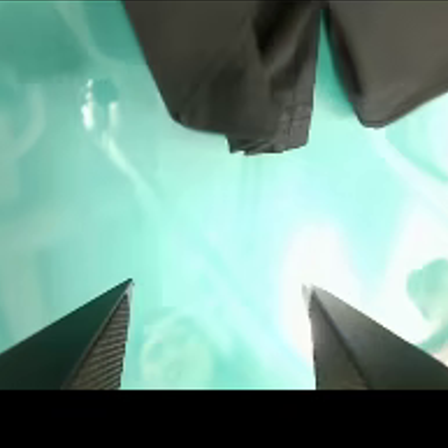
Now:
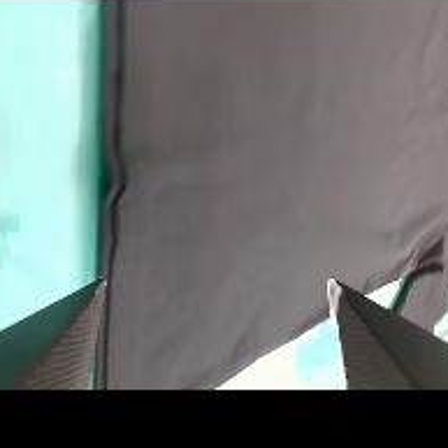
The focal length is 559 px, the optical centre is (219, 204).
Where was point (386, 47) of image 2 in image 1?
out of view
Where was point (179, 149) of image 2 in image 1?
out of view
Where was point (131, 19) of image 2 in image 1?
out of view
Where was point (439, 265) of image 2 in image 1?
out of view
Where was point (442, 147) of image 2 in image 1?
out of view
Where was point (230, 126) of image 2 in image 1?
out of view
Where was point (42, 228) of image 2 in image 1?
out of view
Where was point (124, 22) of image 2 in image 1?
out of view
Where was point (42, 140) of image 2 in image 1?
out of view
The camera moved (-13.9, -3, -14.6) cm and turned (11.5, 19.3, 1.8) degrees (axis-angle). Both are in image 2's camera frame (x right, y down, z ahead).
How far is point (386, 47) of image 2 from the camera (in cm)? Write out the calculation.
Same point in image 1: out of view, so can't triangulate
Depth ≈ 38.6 cm
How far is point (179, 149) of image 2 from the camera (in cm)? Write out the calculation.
Same point in image 1: out of view, so can't triangulate
Depth ≈ 27.7 cm
